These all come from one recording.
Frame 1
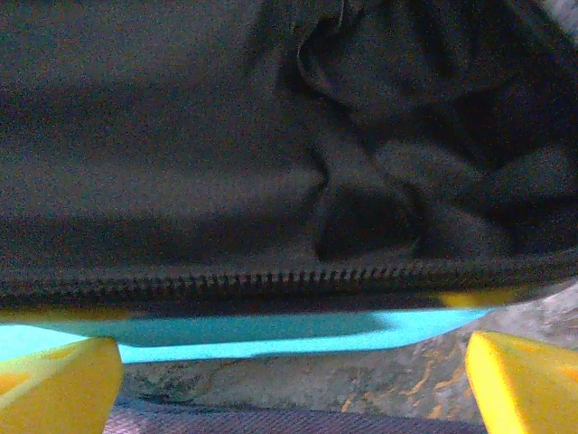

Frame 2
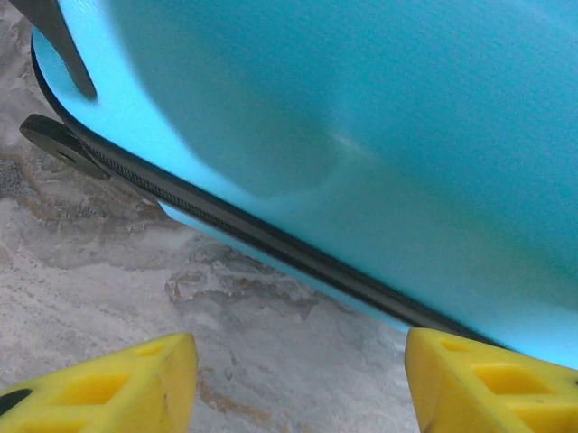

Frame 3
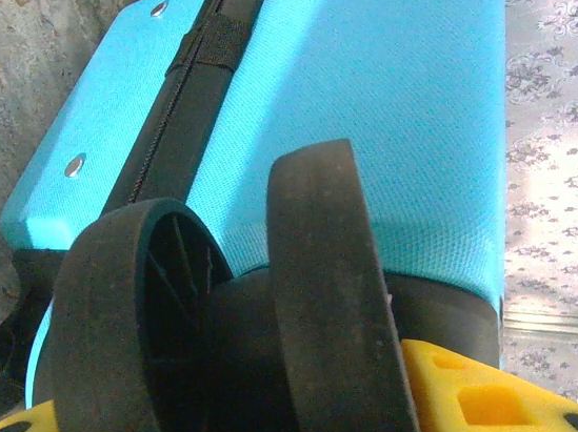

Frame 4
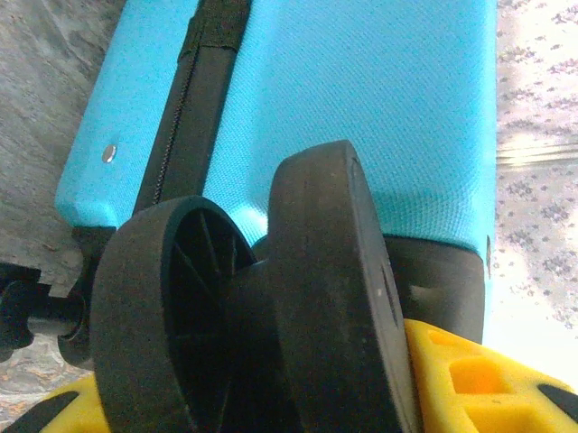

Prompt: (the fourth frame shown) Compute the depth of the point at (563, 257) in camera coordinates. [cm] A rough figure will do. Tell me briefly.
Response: 74 cm or so.

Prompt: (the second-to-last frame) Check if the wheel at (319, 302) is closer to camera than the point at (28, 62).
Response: yep

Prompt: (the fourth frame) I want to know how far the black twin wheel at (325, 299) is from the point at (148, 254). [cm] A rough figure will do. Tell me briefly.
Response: Just about 3 cm.

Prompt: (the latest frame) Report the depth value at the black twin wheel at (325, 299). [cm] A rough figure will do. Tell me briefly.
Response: Maybe 5 cm.

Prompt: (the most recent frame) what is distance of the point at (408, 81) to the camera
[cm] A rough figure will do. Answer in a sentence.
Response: It's about 15 cm away.

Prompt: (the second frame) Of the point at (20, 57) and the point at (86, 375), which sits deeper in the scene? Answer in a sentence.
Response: The point at (20, 57) is deeper.

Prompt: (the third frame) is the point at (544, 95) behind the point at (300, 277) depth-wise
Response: yep

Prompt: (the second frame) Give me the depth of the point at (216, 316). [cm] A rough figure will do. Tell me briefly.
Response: 25 cm or so.

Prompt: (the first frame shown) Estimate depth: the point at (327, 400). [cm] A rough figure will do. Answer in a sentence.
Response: It's roughly 14 cm from the lens.

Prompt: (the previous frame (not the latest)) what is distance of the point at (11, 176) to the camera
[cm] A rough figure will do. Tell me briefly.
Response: Around 22 cm.

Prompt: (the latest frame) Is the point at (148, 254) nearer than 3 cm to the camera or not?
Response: nope

